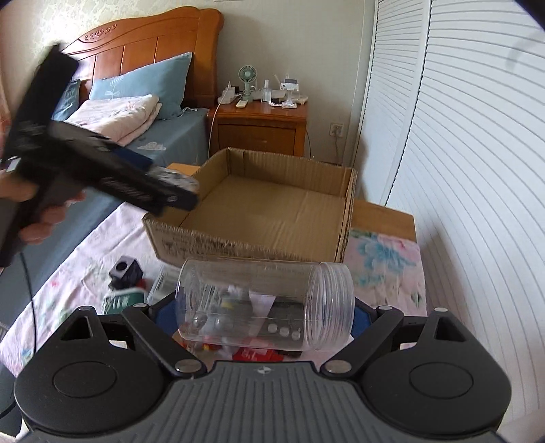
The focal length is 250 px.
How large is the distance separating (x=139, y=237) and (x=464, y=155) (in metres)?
0.62

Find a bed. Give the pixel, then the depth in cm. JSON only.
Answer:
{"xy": [184, 132], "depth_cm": 98.6}

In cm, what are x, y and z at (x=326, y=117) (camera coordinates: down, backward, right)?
(-71.0, -140.1, 38.6)

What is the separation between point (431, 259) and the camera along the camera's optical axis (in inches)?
18.87

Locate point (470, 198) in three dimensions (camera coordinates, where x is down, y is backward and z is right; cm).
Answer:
(-6.6, -34.7, 38.0)

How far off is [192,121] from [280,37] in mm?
713

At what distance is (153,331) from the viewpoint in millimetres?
72

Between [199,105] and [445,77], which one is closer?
[445,77]

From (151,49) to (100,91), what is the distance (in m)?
0.39

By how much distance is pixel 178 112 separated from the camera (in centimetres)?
112.1

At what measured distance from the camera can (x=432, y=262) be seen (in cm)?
47.3

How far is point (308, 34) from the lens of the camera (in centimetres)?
107.2

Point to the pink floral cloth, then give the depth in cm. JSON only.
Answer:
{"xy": [384, 259], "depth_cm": 35.9}

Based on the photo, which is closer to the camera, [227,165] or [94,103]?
[227,165]

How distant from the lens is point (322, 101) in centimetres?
133.4

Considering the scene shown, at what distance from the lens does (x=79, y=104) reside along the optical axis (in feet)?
4.12

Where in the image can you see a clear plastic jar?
[266,303]

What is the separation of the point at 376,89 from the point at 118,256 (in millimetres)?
1275

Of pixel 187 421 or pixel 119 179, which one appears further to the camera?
pixel 119 179

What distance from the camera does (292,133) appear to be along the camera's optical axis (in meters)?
1.12

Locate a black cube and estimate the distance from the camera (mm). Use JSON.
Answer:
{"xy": [124, 271], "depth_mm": 280}
